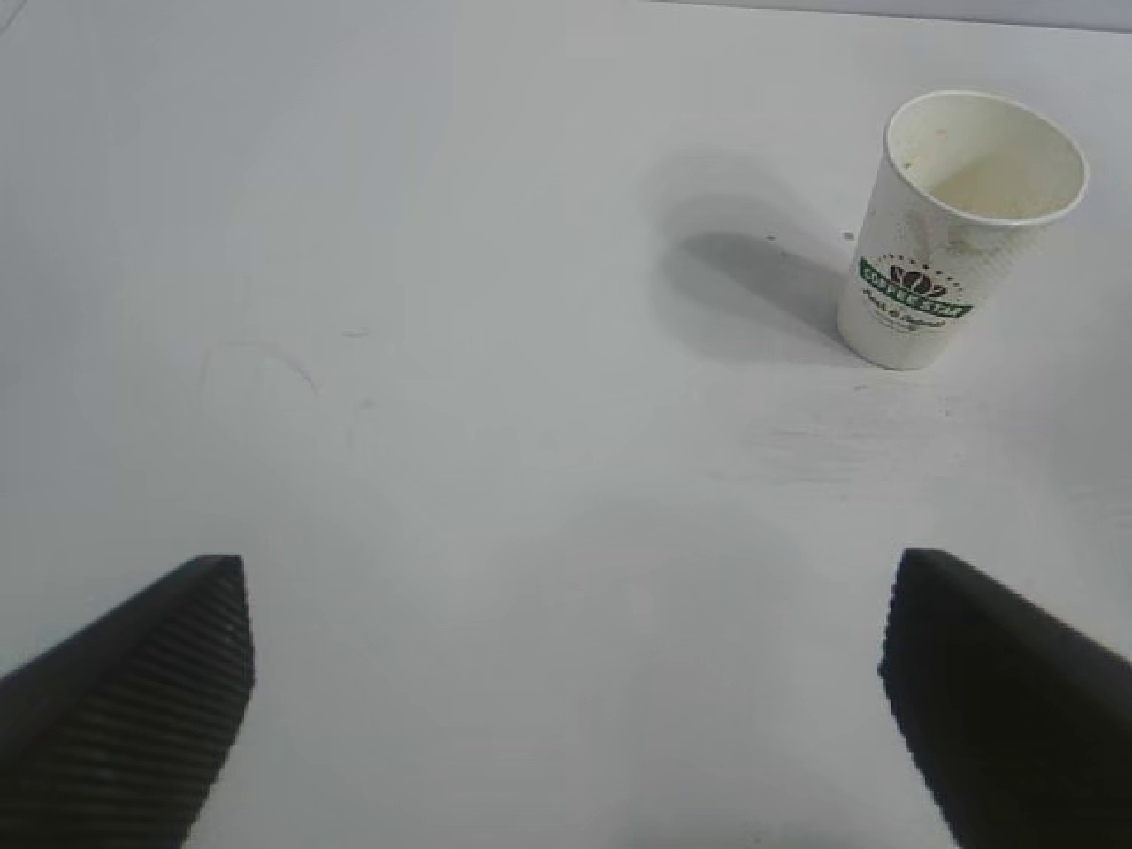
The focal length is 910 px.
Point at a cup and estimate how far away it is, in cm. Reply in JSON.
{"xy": [980, 172], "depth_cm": 44.7}
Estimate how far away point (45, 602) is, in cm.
37.3
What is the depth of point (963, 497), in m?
0.427
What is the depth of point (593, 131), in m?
0.572
